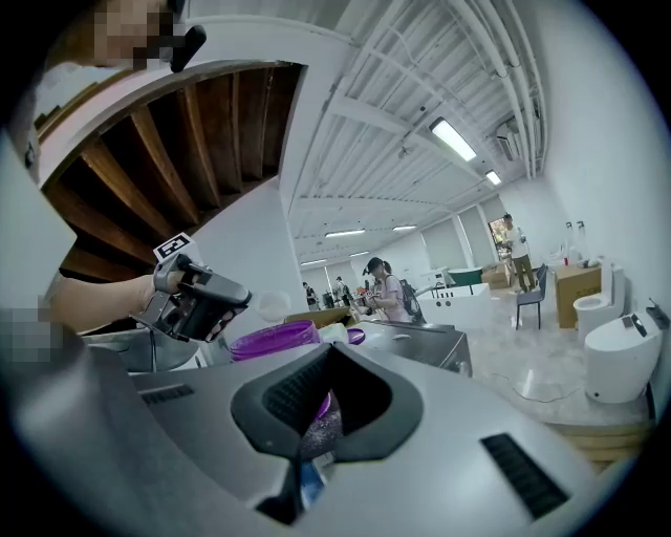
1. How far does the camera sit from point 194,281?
17 centimeters
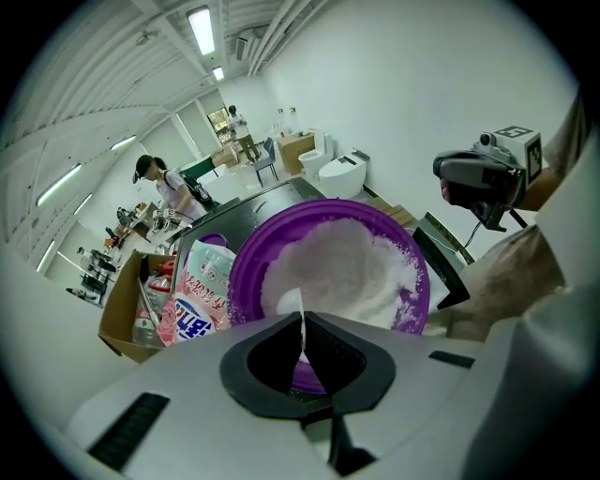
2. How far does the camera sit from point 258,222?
41 centimeters
